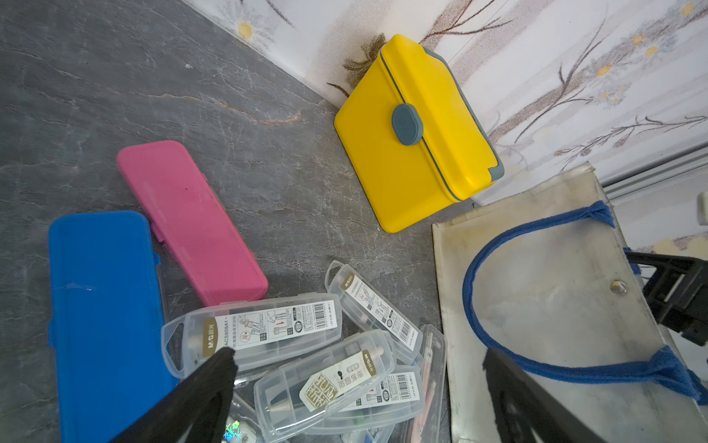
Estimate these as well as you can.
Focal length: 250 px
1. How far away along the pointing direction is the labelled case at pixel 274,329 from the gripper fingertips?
7.3 centimetres
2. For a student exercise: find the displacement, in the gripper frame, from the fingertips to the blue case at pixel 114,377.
left by 15.1 centimetres, then down by 6.1 centimetres, then forward by 3.2 centimetres
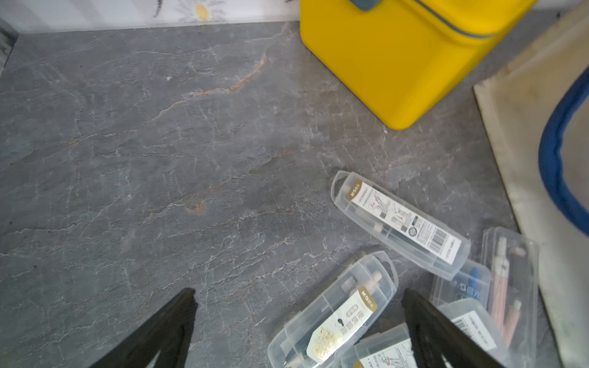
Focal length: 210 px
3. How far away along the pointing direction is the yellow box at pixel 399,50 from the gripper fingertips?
14.9 centimetres
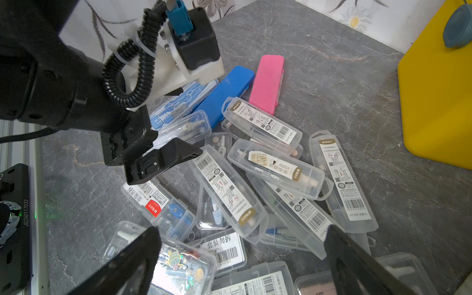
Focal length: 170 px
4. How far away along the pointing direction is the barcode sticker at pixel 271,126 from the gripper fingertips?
17.8 centimetres
